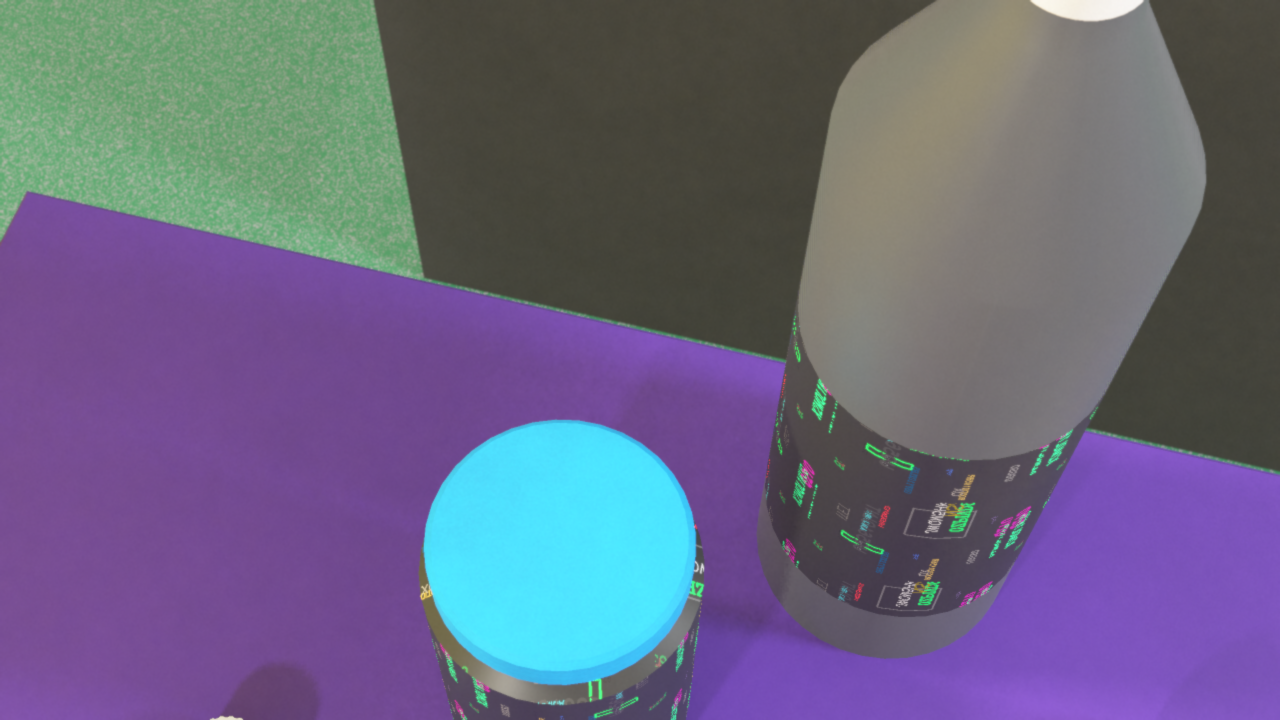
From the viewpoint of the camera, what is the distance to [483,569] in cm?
45.6

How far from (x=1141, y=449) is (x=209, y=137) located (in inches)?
39.55

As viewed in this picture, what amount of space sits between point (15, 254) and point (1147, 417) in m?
0.883

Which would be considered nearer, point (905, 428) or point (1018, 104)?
point (1018, 104)

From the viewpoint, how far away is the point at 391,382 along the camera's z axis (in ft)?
2.079

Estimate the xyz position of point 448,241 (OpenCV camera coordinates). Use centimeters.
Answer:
(-14.7, -9.1, 131.8)

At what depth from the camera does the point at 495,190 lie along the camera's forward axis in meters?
1.240

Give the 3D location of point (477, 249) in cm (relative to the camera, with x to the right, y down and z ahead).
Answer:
(-12.4, -8.5, 131.8)

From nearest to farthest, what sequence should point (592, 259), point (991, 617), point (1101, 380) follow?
1. point (1101, 380)
2. point (991, 617)
3. point (592, 259)

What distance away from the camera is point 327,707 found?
57.4 centimetres

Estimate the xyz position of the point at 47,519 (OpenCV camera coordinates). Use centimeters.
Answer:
(-20.8, 5.6, 60.5)

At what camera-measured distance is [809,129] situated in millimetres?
1088

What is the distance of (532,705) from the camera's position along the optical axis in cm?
46.2

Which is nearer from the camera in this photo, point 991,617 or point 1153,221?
point 1153,221

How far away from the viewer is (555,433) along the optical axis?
1.561 ft

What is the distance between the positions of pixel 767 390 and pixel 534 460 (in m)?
0.180

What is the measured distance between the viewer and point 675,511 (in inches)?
18.30

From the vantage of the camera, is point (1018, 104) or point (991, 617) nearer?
point (1018, 104)

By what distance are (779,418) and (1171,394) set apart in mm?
803

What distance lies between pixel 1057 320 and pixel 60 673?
36.5 cm

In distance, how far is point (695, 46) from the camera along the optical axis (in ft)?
3.433

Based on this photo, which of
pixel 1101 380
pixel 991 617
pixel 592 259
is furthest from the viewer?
pixel 592 259

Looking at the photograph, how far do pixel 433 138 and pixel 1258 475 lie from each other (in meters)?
0.716
